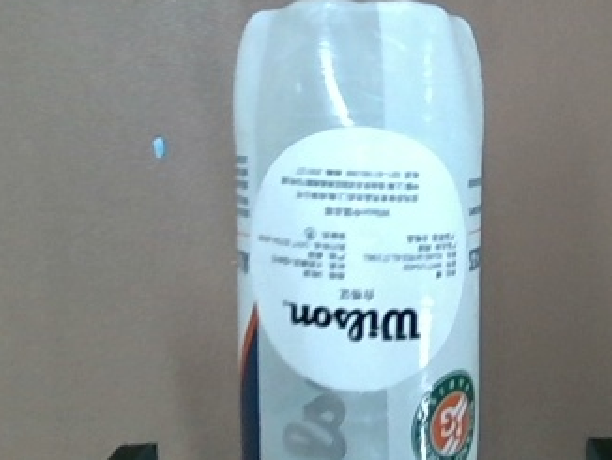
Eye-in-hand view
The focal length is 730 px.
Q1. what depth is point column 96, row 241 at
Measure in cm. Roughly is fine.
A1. 26

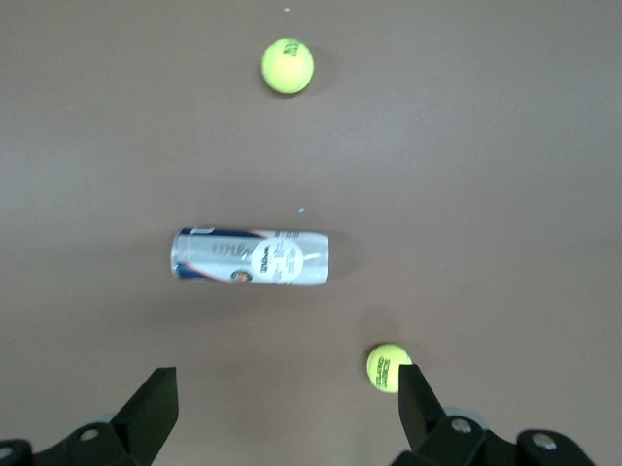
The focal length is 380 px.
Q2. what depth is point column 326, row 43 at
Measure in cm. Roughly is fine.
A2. 53

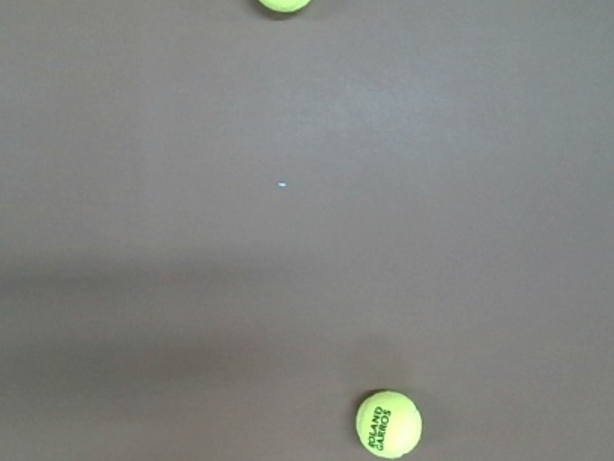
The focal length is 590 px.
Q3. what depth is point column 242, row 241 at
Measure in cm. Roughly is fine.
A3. 61

